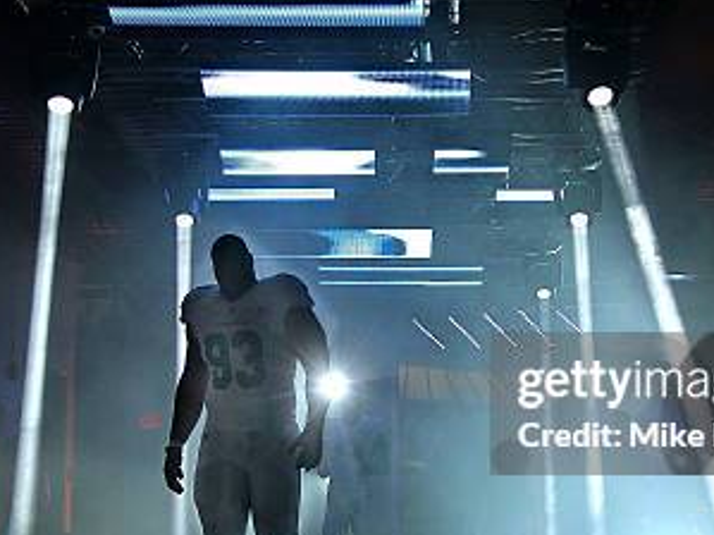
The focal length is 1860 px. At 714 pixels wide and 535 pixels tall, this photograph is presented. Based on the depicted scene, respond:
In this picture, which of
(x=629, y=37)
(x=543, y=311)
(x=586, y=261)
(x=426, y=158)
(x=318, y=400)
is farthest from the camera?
(x=543, y=311)

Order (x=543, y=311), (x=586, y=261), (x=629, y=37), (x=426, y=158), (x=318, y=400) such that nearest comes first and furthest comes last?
(x=318, y=400)
(x=629, y=37)
(x=426, y=158)
(x=586, y=261)
(x=543, y=311)

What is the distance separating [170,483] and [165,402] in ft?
38.1

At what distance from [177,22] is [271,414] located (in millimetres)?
5542

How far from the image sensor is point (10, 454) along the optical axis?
16.2 metres

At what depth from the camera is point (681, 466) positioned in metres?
20.6

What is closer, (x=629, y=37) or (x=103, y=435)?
(x=629, y=37)

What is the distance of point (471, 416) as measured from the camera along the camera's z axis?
78.5 feet

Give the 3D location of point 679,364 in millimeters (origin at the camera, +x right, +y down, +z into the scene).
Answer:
(3565, 1069, 20571)

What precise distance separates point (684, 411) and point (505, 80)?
788 centimetres

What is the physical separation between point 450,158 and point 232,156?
1.93 metres

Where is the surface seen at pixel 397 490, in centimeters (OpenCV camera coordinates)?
(52, 284, 2370)

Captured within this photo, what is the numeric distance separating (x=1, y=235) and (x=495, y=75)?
15.9 ft

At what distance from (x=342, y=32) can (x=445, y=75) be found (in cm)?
154

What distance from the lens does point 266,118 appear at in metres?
14.9

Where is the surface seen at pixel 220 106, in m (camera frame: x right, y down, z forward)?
(-1.07, -1.27, 14.61)

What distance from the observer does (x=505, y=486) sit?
23.8m

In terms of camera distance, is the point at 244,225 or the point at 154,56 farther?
the point at 244,225

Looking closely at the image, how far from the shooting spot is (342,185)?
1770cm

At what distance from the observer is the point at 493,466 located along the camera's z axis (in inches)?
936

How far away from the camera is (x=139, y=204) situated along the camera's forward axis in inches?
690

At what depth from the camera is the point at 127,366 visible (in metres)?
18.3

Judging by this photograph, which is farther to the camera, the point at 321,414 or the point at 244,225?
the point at 244,225
